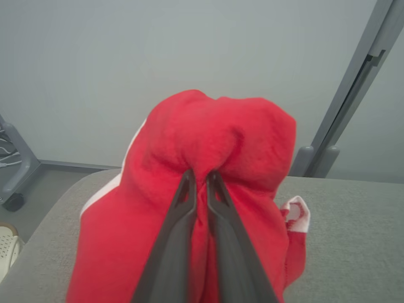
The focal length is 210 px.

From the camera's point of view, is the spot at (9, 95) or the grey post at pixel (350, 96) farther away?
The spot at (9, 95).
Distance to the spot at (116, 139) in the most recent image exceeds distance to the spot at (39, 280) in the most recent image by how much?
17.8 inches.
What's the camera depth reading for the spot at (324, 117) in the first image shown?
20.8 inches.
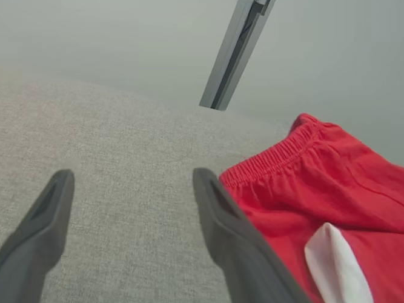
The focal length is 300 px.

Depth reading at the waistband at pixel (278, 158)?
9.7 inches.
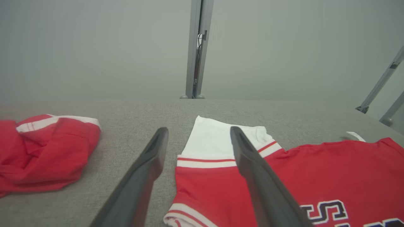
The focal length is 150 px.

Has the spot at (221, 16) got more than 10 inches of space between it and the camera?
Yes.
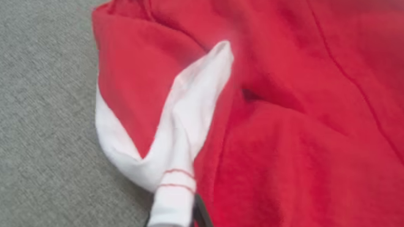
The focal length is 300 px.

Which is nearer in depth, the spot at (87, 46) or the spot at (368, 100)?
The spot at (368, 100).
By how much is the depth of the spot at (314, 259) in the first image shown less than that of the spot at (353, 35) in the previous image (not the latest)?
16.3 inches.
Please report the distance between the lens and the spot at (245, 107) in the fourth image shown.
5.4 inches.
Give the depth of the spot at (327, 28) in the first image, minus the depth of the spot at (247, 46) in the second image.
-11.9 inches.
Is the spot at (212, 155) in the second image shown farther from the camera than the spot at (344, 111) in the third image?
No.
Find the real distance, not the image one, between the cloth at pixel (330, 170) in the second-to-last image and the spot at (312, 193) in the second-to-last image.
2.6 inches.
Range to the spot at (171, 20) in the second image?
25.0 inches.
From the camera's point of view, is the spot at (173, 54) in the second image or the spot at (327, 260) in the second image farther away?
The spot at (173, 54) in the second image.
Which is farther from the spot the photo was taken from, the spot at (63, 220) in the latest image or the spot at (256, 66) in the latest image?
The spot at (256, 66) in the latest image.
